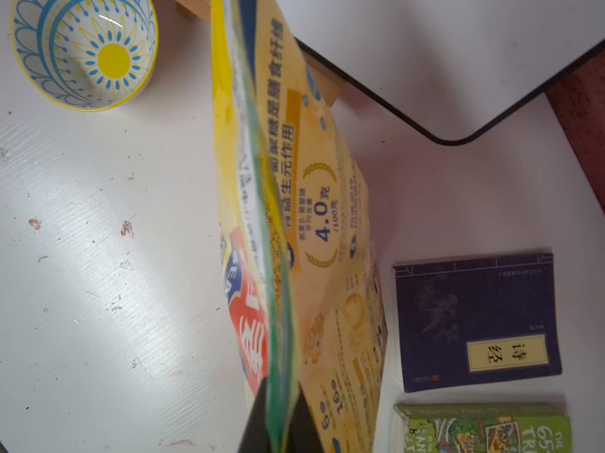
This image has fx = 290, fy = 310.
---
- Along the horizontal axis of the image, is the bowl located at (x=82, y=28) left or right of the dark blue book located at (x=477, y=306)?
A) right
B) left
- B
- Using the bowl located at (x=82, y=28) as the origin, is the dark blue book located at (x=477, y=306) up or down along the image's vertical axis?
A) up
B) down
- B
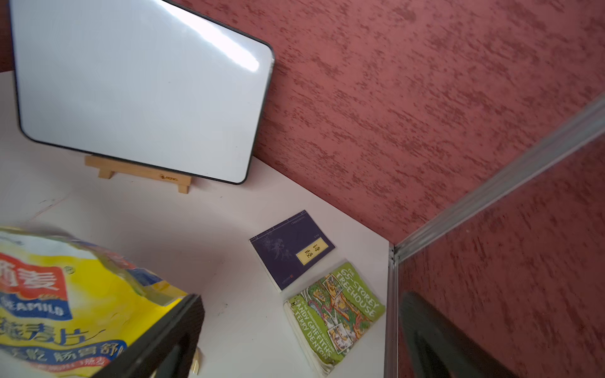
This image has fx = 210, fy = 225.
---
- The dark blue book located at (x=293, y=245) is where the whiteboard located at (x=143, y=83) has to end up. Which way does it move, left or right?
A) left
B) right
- B
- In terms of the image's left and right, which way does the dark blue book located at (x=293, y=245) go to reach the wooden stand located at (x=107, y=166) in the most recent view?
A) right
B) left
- B
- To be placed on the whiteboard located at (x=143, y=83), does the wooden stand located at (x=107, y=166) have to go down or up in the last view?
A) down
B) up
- B
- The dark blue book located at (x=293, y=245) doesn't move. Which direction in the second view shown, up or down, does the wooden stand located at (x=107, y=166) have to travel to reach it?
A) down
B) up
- A
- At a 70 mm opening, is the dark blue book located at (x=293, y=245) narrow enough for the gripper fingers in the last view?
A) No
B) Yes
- A
